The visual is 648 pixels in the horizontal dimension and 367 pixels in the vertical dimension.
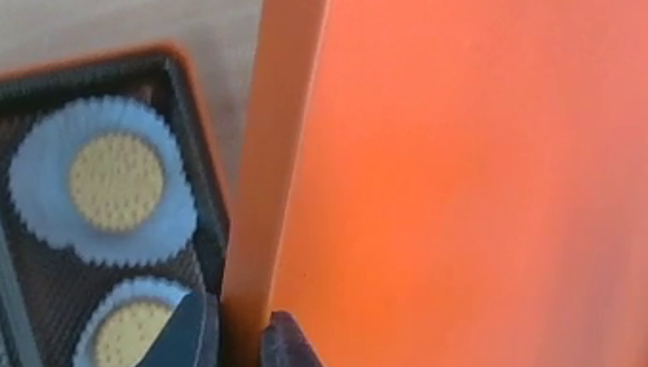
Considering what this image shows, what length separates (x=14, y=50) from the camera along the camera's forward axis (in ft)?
1.339

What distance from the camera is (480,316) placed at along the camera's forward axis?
8.66 inches

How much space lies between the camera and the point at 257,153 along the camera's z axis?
0.135 meters

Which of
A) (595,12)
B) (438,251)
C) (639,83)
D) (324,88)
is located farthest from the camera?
(639,83)

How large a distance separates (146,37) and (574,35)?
10.77 inches

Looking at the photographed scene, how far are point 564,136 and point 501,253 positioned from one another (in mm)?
36

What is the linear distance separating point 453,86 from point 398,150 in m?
0.021

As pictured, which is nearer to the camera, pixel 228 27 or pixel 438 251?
pixel 438 251

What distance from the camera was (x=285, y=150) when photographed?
131 mm

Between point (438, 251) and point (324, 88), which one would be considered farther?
point (438, 251)

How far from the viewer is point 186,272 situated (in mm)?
412

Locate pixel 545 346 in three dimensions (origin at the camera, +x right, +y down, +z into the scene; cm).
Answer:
(6.5, 4.9, 25.1)

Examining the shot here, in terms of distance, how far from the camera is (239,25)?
46.1 cm

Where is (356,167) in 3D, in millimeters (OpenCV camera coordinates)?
(6, -3, 172)

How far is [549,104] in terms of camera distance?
0.715 ft

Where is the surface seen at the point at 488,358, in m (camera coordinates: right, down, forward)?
(0.044, 0.047, 0.227)

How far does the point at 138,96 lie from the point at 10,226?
0.094m

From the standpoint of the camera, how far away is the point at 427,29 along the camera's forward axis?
0.177m

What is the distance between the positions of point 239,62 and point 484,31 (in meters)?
0.282

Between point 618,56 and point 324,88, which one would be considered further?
point 618,56

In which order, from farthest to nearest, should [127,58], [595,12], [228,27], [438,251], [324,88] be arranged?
[228,27], [127,58], [595,12], [438,251], [324,88]

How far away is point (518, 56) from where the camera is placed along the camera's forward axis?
0.666ft

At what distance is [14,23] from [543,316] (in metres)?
0.301
